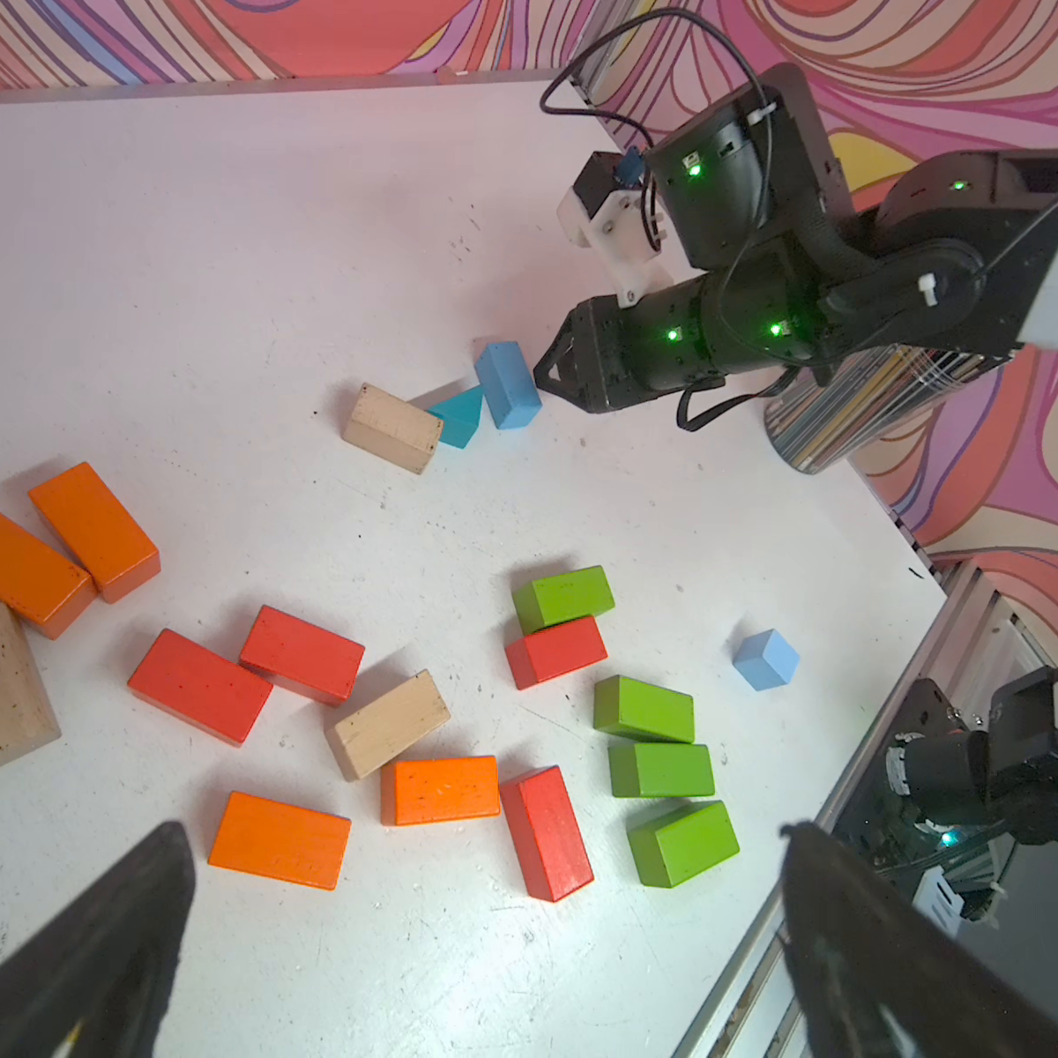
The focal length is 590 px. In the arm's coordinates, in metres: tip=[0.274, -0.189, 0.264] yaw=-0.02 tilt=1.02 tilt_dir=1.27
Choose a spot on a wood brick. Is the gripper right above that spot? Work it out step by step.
Wood brick: pixel (392, 428)
Spot straight below the gripper: (285, 854)
Offset right in the picture ≈ 0.033 m
Offset up in the picture ≈ 0.231 m
Picture right, in the arm's axes = (cos(yaw), sin(yaw)) = (cos(-0.02), sin(-0.02)) = (1.000, -0.020)
Picture up, in the arm's axes = (-sin(yaw), cos(yaw)) = (0.020, 1.000)
Move = offset right × picture right + offset up × picture up = 0.033 × (1.000, -0.020) + 0.231 × (0.020, 1.000) = (0.038, 0.230) m
New position = tip + move = (0.274, -0.189) + (0.038, 0.230) = (0.312, 0.041) m
Distance to move = √(0.038² + 0.230²) = 0.233 m
Lined up (within 0.02 m)? 0.233 ≥ 0.02, so no
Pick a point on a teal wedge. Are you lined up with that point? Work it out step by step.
Teal wedge: pixel (458, 418)
Spot straight below the gripper: (285, 854)
Offset right in the picture ≈ 0.079 m
Offset up in the picture ≈ 0.252 m
Picture right, in the arm's axes = (cos(yaw), sin(yaw)) = (cos(-0.02), sin(-0.02)) = (1.000, -0.020)
Picture up, in the arm's axes = (-sin(yaw), cos(yaw)) = (0.020, 1.000)
Move = offset right × picture right + offset up × picture up = 0.079 × (1.000, -0.020) + 0.252 × (0.020, 1.000) = (0.084, 0.250) m
New position = tip + move = (0.274, -0.189) + (0.084, 0.250) = (0.358, 0.061) m
Distance to move = √(0.084² + 0.250²) = 0.264 m
Lined up (within 0.02 m)? 0.264 ≥ 0.02, so no
